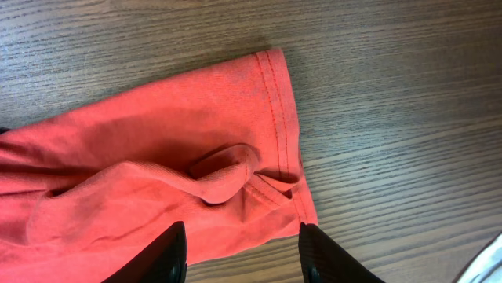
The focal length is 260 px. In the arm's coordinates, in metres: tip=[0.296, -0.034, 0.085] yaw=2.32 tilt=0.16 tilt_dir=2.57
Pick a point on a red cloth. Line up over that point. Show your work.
Red cloth: at (176, 152)
Spot straight below the gripper: (229, 146)
Gap right in the image ≈ -0.036 m
Gap up in the image ≈ -0.005 m
Image right, in the arm's axes = (cos(yaw), sin(yaw)) = (cos(2.32), sin(2.32)) = (-0.681, 0.732)
Image up, in the arm's axes = (-sin(yaw), cos(yaw)) = (-0.732, -0.681)
Move = gap right × image right + gap up × image up = -0.036 × (-0.681, 0.732) + (-0.005) × (-0.732, -0.681) = (0.028, -0.023) m
Target = tip + move = (0.296, -0.034) + (0.028, -0.023) = (0.324, -0.057) m
Distance to move = √(0.028² + (-0.023)²) = 0.036 m
Lined up already (within 0.02 m)? 0.036 ≥ 0.02, so no
